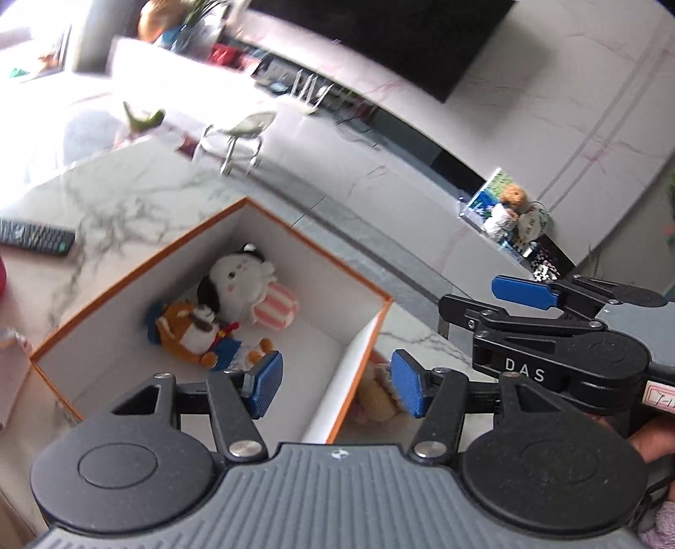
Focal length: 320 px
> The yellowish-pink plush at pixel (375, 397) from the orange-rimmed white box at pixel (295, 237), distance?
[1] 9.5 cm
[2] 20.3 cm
2
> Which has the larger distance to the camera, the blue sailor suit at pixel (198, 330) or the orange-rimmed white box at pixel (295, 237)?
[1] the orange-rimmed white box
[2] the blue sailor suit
1
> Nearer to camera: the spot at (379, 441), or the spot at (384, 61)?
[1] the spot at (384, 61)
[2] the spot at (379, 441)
2
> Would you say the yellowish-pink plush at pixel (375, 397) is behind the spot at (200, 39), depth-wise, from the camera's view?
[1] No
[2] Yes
1
